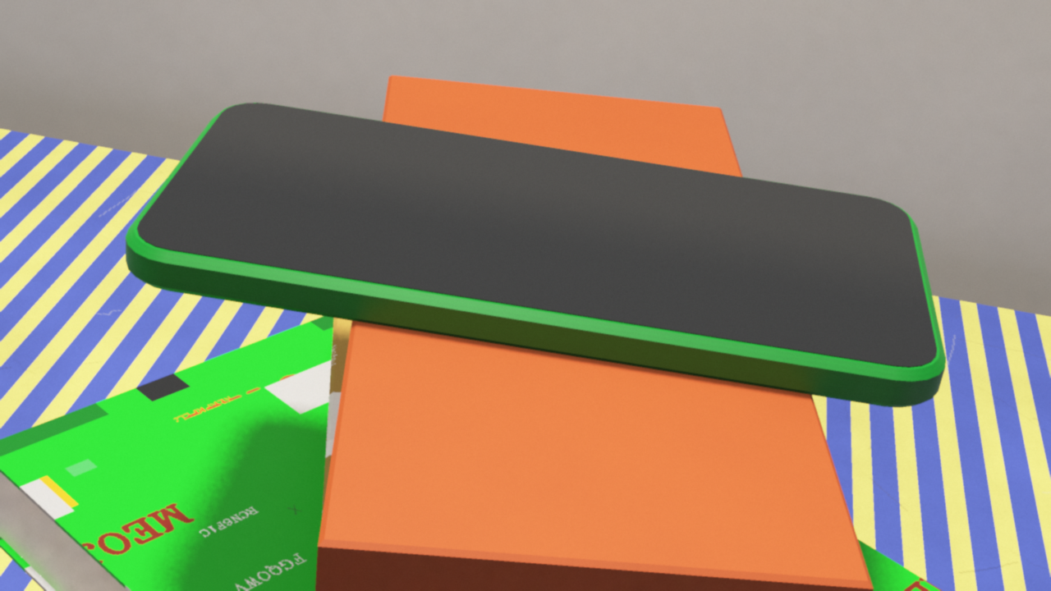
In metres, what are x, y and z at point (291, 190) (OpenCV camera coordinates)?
(-0.045, -0.020, 0.299)

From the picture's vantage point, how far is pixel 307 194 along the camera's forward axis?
298 millimetres

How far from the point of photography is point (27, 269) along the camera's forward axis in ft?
1.88

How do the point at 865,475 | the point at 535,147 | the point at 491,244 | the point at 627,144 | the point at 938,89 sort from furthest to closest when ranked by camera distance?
the point at 938,89
the point at 865,475
the point at 627,144
the point at 535,147
the point at 491,244

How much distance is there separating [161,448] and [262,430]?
24mm

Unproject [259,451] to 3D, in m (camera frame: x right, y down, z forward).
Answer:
(-0.063, 0.037, 0.368)

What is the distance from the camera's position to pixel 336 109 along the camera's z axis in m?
0.68

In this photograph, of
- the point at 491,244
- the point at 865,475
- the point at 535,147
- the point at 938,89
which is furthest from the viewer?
the point at 938,89

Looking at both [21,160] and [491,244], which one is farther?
[21,160]

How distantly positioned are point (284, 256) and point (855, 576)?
0.372 ft

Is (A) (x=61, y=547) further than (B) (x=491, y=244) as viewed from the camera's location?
Yes

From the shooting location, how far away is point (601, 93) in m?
0.65

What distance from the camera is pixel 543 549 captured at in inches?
8.95

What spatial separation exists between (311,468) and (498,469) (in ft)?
0.43

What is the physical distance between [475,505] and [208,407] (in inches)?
6.38

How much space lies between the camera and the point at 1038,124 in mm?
628

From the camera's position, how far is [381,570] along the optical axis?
226 mm

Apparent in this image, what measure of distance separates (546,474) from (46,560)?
15.9cm

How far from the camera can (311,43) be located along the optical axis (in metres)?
0.66

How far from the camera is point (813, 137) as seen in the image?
647mm

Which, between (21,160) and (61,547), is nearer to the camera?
(61,547)

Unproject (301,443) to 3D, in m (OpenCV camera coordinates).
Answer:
(-0.053, 0.035, 0.372)

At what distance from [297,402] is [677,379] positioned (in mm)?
143
